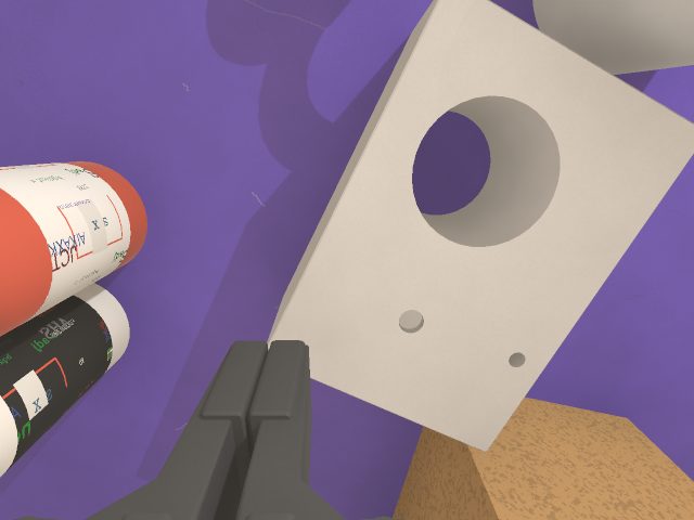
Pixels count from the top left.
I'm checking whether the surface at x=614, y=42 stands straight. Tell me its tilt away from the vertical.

about 4°

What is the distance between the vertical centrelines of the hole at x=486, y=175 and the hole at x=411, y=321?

about 5 centimeters

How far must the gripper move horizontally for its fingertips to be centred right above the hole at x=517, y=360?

about 7 centimeters

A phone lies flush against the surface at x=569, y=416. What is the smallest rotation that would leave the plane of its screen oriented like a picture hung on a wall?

about 0°

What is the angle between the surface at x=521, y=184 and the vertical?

about 0°

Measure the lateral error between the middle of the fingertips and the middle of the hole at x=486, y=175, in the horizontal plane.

about 7 centimeters

